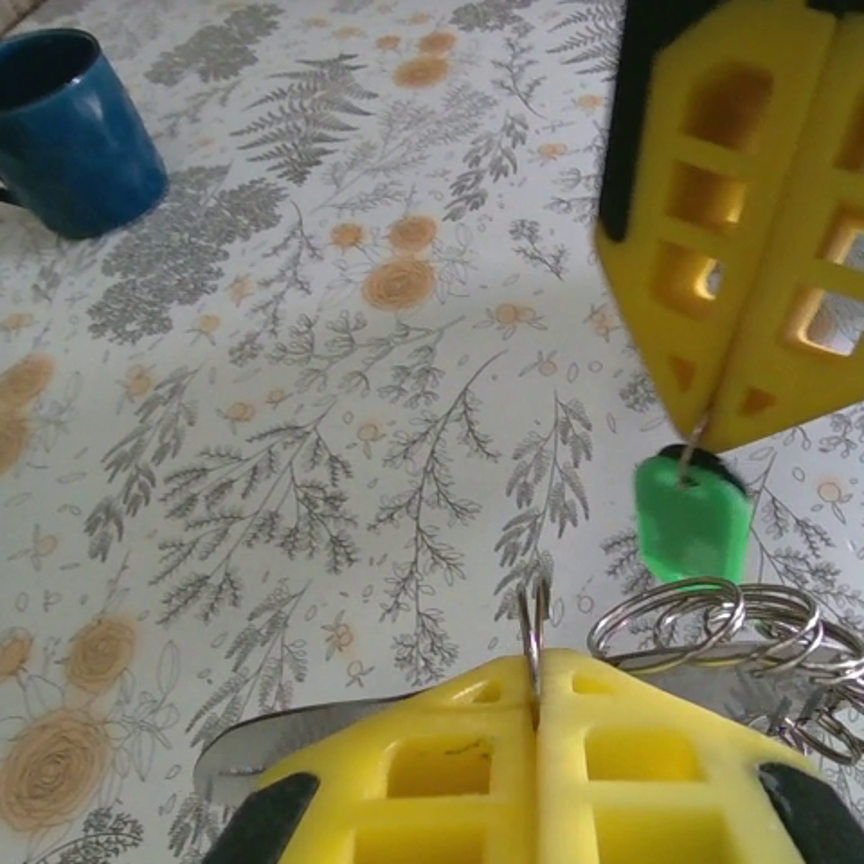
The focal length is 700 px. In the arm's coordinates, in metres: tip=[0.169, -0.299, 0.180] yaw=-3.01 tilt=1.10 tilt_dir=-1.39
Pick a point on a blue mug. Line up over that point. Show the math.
Blue mug: at (40, 103)
Going straight down, the gripper lands at: (593, 844)
Gap right in the image ≈ -0.258 m
Gap up in the image ≈ 0.325 m
Image right, in the arm's axes = (cos(yaw), sin(yaw)) = (cos(-3.01), sin(-3.01)) = (-0.991, -0.131)
Image up, in the arm's axes = (-sin(yaw), cos(yaw)) = (0.131, -0.991)
Move = gap right · image right + gap up · image up = -0.258 · (-0.991, -0.131) + 0.325 · (0.131, -0.991) = (0.298, -0.288) m
Goal = tip + move = (0.169, -0.299) + (0.298, -0.288) = (0.467, -0.587) m
Distance to move = √(0.298² + (-0.288)²) = 0.414 m
Lined up to begin with (within 0.02 m)? 0.414 ≥ 0.02, so no
